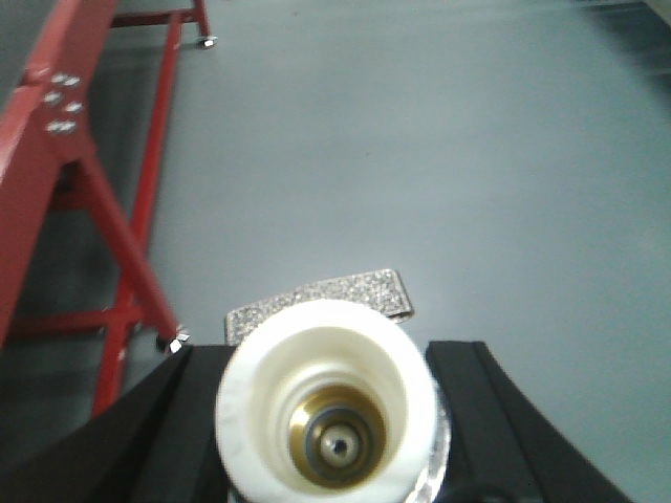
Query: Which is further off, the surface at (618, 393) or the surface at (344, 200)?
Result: The surface at (344, 200)
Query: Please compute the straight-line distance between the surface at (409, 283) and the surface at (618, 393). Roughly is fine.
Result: Approximately 0.6 meters
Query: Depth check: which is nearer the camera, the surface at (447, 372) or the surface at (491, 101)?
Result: The surface at (447, 372)
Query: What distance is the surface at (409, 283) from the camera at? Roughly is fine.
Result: Approximately 1.6 meters
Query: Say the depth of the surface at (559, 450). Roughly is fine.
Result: Approximately 0.1 meters
